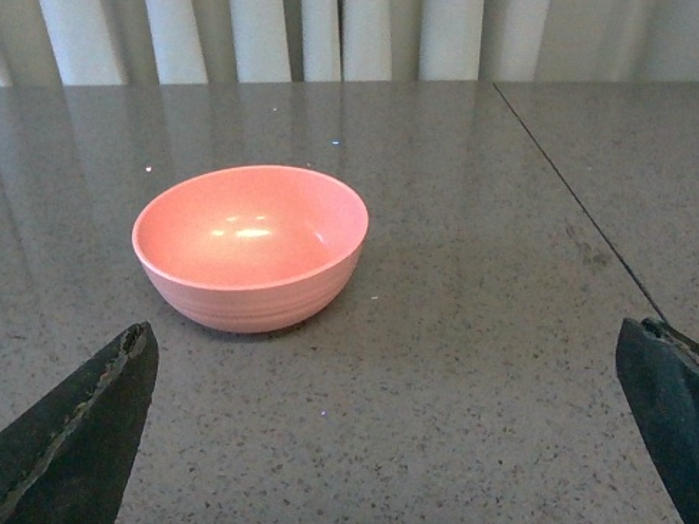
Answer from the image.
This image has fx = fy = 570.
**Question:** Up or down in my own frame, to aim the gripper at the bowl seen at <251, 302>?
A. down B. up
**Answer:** A.

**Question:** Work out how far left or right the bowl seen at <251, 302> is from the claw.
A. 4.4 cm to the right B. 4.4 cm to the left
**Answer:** B.

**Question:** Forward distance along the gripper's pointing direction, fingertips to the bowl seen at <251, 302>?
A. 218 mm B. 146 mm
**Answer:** B.

